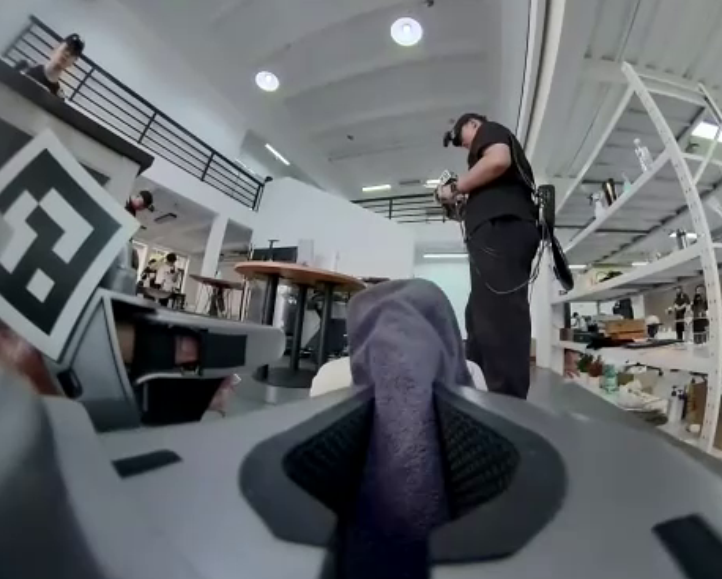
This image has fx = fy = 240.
**Question:** Can you tell if pixel (347, 240) is more than 30 feet away from the camera?
A. Yes
B. No
**Answer:** B

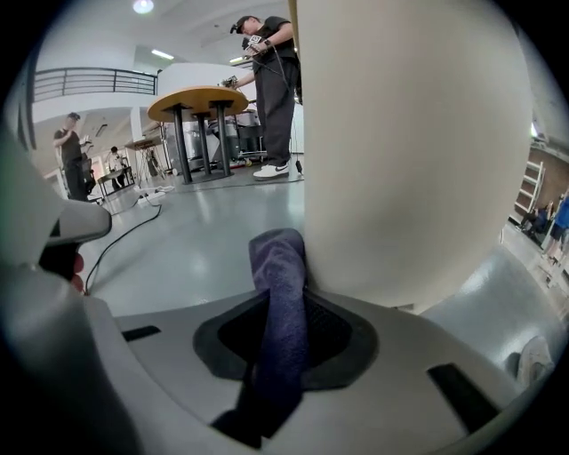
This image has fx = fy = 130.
**Question:** Can you tell if pixel (176, 227) is more than 0.8 feet away from the camera?
A. No
B. Yes
**Answer:** B

